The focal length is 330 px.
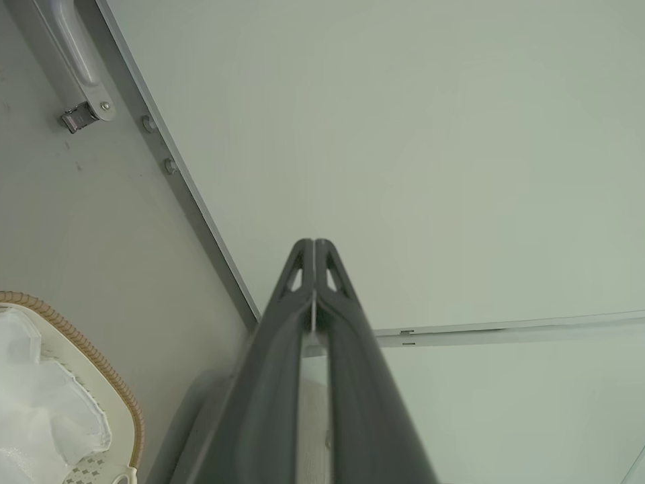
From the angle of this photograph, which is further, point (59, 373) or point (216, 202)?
point (216, 202)

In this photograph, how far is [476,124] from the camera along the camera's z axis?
0.556 metres

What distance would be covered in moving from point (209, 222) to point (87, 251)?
27.7 cm

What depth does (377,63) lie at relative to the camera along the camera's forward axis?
52.6cm

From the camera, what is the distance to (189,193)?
0.799 m

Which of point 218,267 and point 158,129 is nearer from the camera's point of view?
point 158,129

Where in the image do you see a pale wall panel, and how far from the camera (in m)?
(479, 168), 0.600 m

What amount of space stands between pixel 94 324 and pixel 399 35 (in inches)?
26.46

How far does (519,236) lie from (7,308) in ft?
2.613

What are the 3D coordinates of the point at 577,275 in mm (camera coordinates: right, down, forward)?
(529, 70, 694)

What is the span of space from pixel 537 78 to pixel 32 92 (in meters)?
0.776

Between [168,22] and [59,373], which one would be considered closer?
[59,373]

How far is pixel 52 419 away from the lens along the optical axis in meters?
0.380

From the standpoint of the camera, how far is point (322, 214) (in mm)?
708

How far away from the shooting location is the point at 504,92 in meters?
0.520

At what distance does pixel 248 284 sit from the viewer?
2.801 ft

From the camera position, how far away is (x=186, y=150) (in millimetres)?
656

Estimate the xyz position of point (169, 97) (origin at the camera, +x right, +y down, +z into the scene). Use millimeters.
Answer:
(-293, -277, 597)
